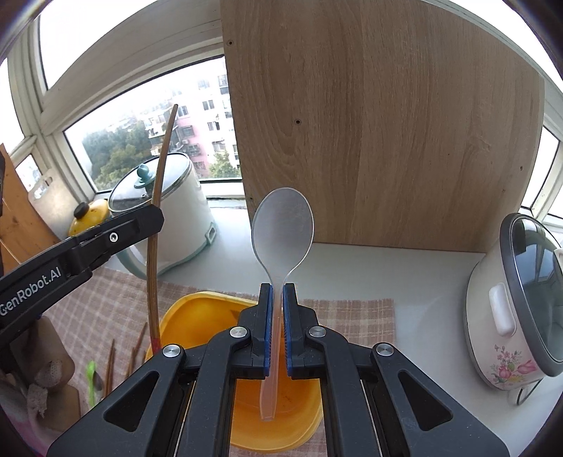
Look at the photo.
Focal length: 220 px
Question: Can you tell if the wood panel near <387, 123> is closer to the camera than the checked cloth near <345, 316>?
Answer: yes

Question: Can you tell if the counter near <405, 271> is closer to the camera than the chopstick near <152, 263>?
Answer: no

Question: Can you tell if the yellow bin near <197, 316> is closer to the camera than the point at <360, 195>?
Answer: yes

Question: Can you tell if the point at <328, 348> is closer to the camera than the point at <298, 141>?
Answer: yes

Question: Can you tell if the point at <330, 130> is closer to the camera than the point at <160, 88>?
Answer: yes

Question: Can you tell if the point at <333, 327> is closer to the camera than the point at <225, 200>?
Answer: yes

